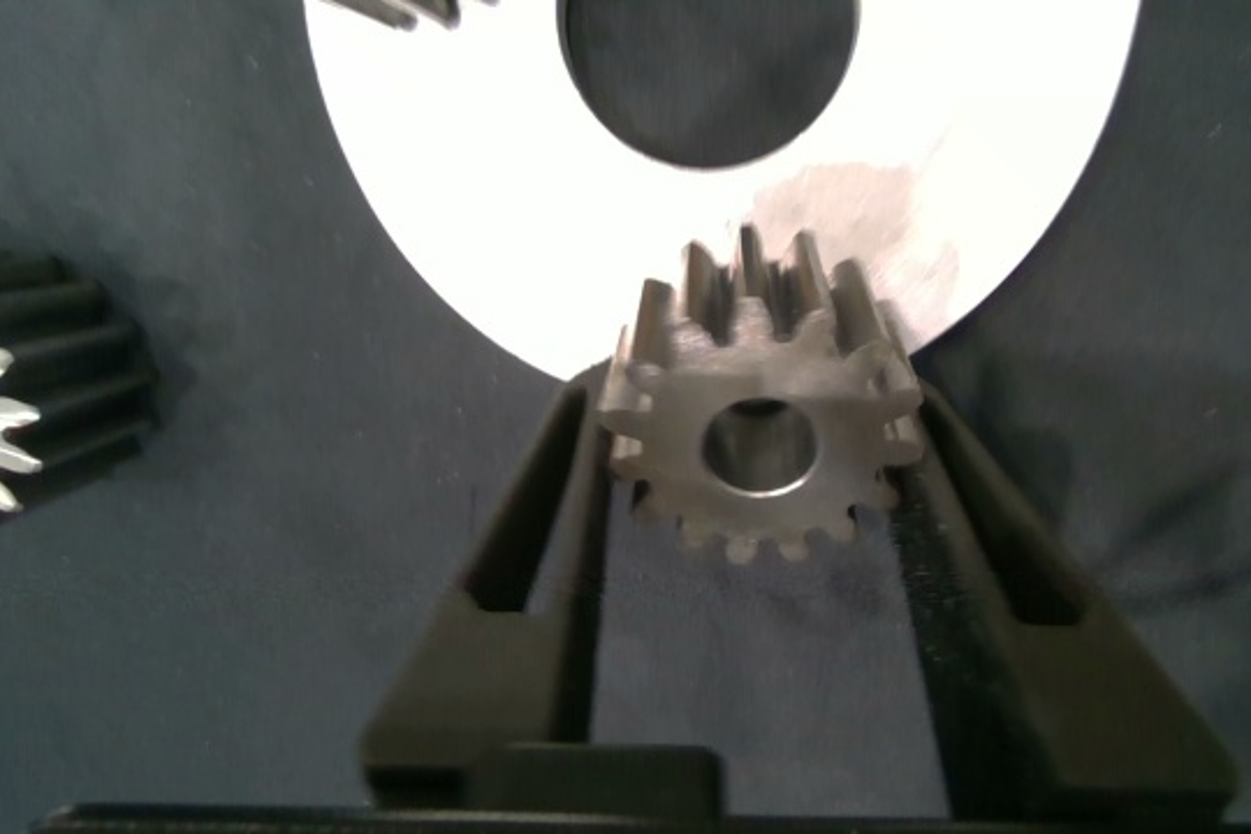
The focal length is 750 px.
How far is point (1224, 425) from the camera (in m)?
0.147
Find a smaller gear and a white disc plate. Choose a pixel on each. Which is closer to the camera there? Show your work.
Smaller gear: at (751, 441), depth ≈ 11.0 cm
White disc plate: at (450, 235), depth ≈ 14.0 cm
Compare the depths: 11.0 < 14.0
Closer to the camera: smaller gear
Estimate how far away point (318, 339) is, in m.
0.153
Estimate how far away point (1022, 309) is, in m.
0.142
